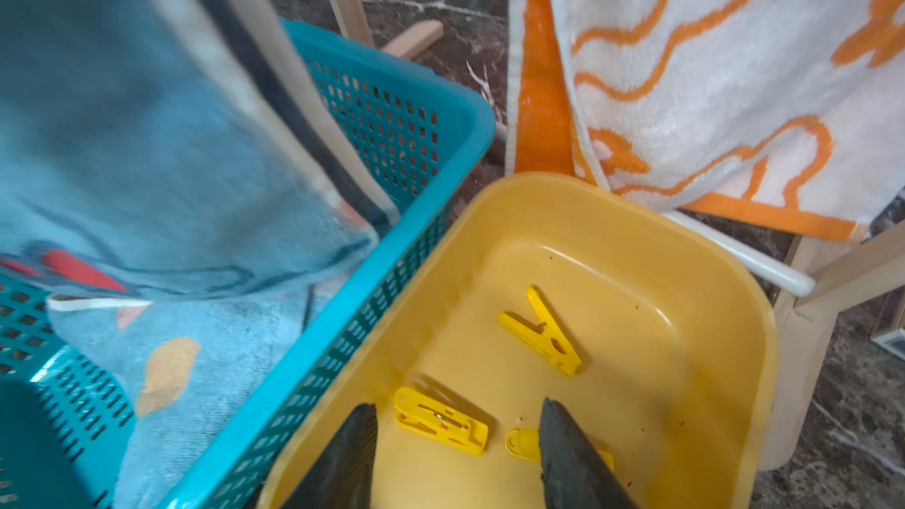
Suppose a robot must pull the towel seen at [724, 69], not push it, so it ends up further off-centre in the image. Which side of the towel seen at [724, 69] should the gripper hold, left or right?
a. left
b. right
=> b
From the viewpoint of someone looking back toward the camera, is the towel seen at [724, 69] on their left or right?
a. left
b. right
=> a
